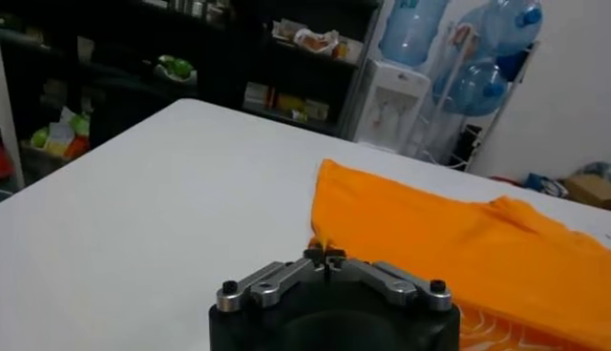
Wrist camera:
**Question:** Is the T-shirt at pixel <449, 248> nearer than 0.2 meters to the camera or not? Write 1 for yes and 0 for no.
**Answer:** 0

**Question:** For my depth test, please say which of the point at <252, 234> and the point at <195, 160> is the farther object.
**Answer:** The point at <195, 160> is further away.

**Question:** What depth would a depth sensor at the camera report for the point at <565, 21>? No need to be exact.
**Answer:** I'd say 1.79 meters.

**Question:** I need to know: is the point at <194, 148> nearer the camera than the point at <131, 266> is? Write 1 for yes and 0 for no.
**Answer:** 0

